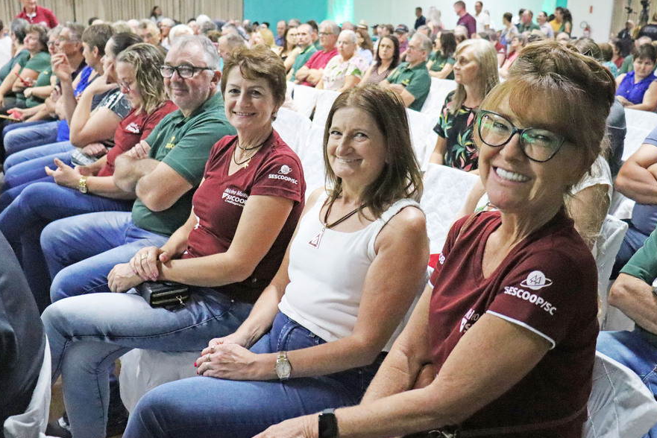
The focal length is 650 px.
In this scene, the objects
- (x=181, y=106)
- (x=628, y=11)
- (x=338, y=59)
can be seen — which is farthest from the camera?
(x=628, y=11)

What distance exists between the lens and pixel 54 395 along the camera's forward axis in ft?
8.56

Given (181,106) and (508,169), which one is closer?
(508,169)

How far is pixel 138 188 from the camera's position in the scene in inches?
100

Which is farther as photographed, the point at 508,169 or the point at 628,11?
the point at 628,11

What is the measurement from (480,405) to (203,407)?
2.14 ft

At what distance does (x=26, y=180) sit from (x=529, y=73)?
3250mm

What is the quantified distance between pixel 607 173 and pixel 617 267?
0.72m

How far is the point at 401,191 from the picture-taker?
165cm

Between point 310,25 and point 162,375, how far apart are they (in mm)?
7743

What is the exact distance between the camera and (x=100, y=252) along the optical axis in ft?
9.08

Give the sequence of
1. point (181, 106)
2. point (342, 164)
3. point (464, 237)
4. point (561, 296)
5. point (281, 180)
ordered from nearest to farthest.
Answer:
point (561, 296), point (464, 237), point (342, 164), point (281, 180), point (181, 106)

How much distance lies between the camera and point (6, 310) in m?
1.14

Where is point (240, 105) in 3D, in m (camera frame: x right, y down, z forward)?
(-0.29, -0.37, 2.11)

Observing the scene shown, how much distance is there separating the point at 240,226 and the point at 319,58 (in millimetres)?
6146

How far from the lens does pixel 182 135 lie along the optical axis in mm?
2577

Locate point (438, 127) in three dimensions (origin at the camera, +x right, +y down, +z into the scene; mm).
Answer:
(576, -480, 3356)

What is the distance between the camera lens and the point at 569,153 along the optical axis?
1.13m

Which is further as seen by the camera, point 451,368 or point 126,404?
point 126,404

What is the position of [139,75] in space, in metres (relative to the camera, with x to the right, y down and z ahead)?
(-0.88, -0.67, 3.04)

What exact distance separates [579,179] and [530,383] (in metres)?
0.38

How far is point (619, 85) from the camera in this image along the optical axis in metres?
6.26

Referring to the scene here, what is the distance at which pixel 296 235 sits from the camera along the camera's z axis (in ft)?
5.87
